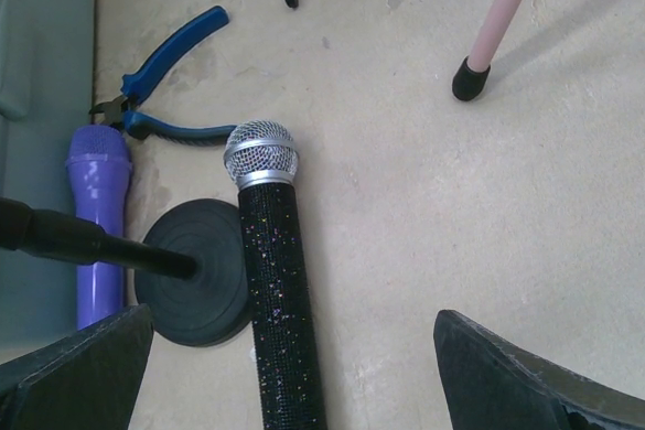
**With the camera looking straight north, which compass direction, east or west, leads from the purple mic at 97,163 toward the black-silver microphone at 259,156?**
east

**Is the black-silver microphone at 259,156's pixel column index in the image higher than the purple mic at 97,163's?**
yes

